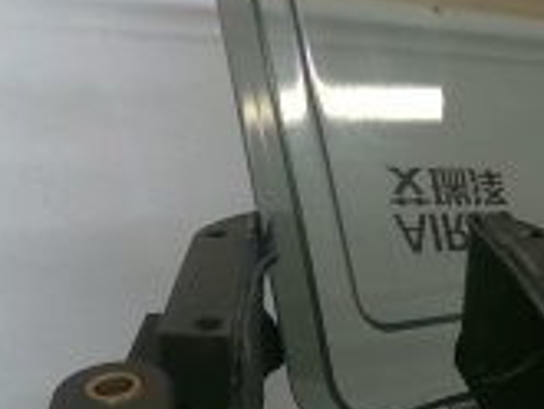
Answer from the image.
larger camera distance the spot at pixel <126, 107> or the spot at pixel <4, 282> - The spot at pixel <126, 107>.
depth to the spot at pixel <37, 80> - 15.5 cm.
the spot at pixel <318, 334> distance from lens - 9.9 cm.
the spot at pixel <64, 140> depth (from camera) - 14.8 cm.
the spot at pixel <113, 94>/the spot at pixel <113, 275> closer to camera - The spot at pixel <113, 275>.
